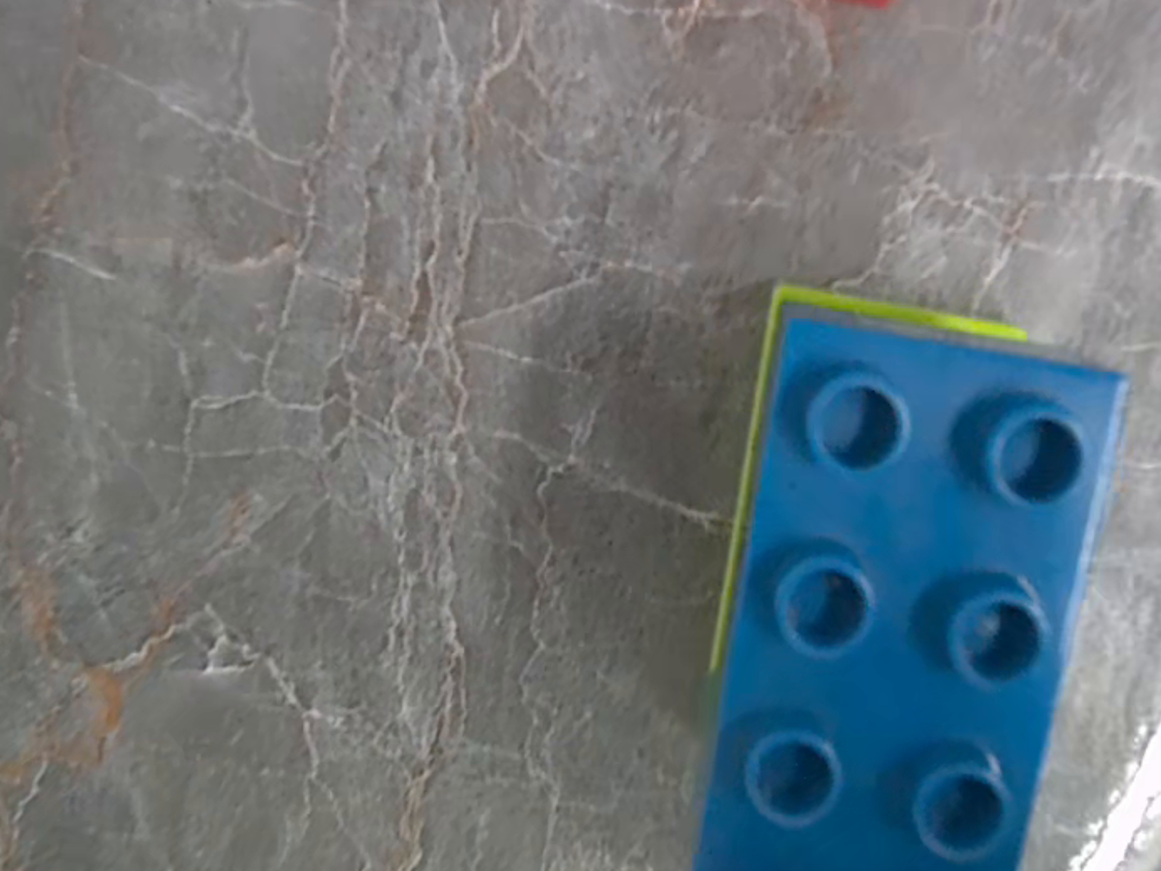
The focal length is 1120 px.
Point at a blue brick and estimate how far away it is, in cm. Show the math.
Pixel: (905, 588)
Endpoints: (732, 630), (1056, 700)
Size in the image = √((1056 − 732)² + (700 − 630)²) = 331 px
Real size ≈ 3.1 cm
Distance from the camera = focal length × real size / size in the image = 1120 × 3.1 / 331 = 10.5 cm
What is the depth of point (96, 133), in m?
0.15
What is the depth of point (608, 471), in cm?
14.9
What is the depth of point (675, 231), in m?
0.14
